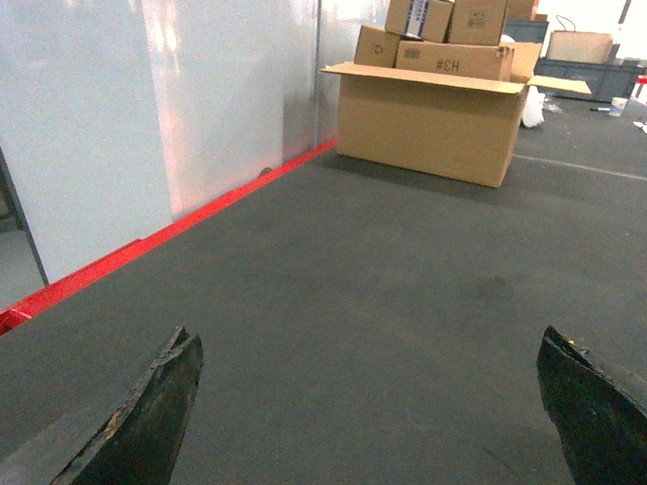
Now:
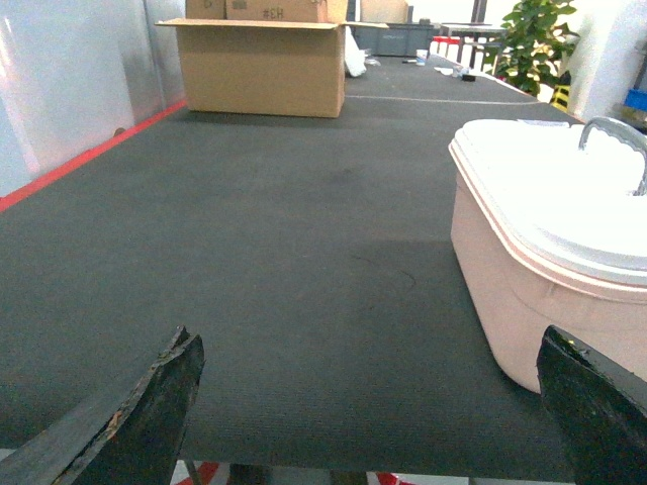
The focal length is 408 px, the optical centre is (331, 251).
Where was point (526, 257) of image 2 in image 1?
out of view
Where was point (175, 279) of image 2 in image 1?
[256, 419]
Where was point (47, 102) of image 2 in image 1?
[202, 145]
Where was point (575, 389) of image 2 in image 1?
on the gripper
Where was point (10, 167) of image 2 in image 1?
[155, 208]
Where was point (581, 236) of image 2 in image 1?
out of view
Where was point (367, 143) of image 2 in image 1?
[531, 236]
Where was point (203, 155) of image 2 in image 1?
[337, 219]
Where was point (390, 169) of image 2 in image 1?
[558, 287]
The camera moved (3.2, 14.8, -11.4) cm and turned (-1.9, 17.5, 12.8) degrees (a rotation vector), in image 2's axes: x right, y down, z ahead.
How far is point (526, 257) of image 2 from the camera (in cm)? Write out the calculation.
In image 1: out of view, so can't triangulate
Estimated depth ≈ 27.4 cm
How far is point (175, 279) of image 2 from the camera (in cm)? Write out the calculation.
In image 1: (256, 419)
Lens distortion: small
Corrected for the turn = (256, 419) rotated by (1.9, -17.5, -12.8) degrees = (161, 446)
Disparity in y = 446 - 279 = 167 px
Pixels from centre = 446 - 251 = 195 px
Depth = (focal length · move down - pixels from centre · move ahead) / disparity = (408 · 14.8 - 195 · (-11.4)) / 167 = (6038.4 - (-2223)) / 167 = 8261.4 / 167 = 49.5 cm
